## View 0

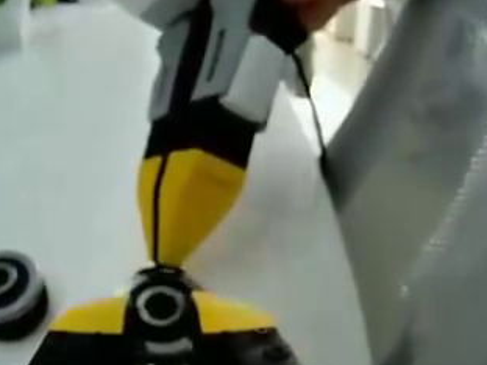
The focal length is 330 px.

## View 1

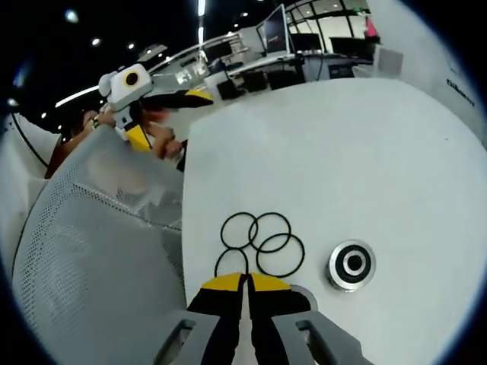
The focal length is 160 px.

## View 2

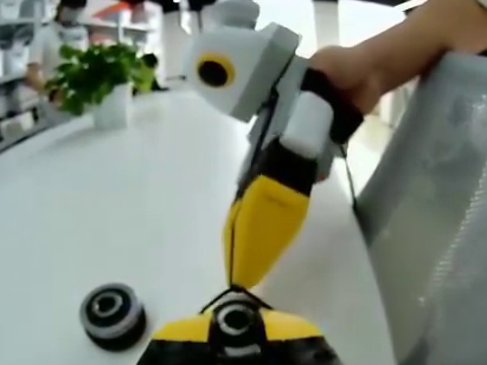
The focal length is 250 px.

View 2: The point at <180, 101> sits 1076mm from the camera.
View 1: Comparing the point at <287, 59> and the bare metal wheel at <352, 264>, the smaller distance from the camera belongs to the bare metal wheel at <352, 264>.
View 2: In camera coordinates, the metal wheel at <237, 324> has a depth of 118mm.
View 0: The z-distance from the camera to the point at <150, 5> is 151mm.
